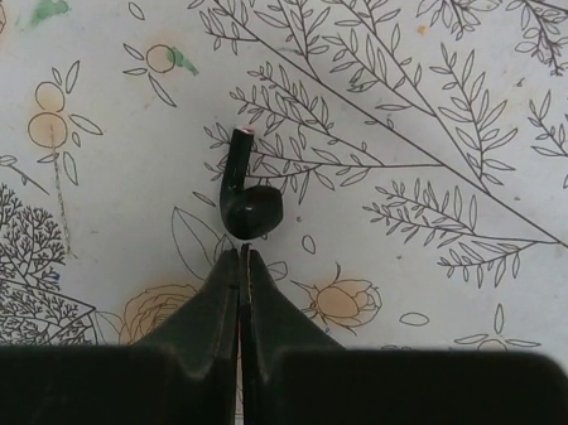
In camera coordinates, the surface at (59, 373) has a depth of 32 mm.
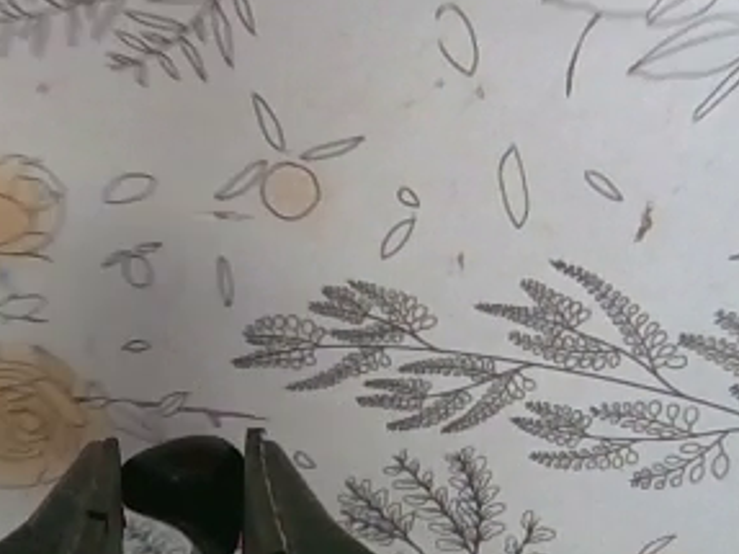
In camera coordinates, the surface at (531, 191) has a depth of 166 mm.
